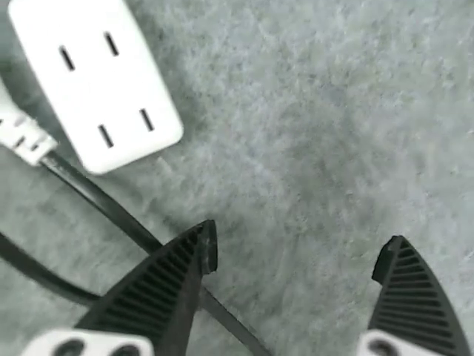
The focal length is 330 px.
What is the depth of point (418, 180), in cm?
17.3
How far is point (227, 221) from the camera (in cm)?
13.9
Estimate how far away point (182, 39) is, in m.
0.12
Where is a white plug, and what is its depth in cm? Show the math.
Pixel: (94, 67)
Opposite edges: (45, 93), (147, 47)
Apparent span = sqrt((147 - 45)^2 + (93 - 47)^2) = 112 px
Physical span: about 3.0 cm
Distance = focal length * physical span / apparent span = 330 * 3.0 / 112 = 8.8 cm
